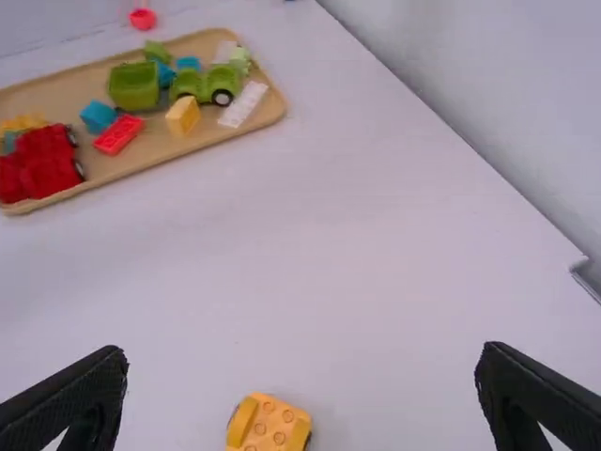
### What's the real length of the yellow block at pixel [182, 116], longest dimension, in millimetres? Leave out the unit.
51

